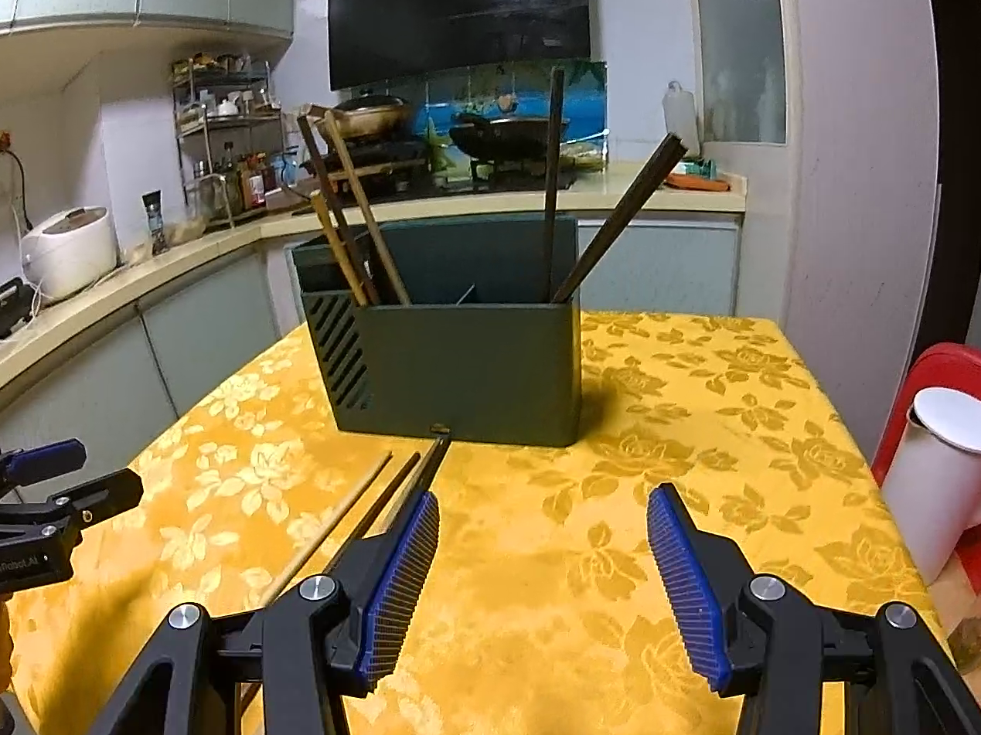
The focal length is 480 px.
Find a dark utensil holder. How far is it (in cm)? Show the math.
Location: (489, 366)
Edges: (431, 220), (444, 426)
Size in the image = sqrt((444 - 431)**2 + (426 - 220)**2) = 206 px
Physical size ~ 15.5 cm
Distance = focal length * physical size / size in the image = 480 * 15.5 / 206 = 36.1 cm
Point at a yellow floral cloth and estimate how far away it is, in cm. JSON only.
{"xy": [545, 729], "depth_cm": 16.7}
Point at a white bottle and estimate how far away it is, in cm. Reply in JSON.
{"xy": [678, 101], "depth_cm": 118.6}
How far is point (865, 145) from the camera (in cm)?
57.8
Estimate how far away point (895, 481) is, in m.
0.433
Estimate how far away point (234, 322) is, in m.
0.993
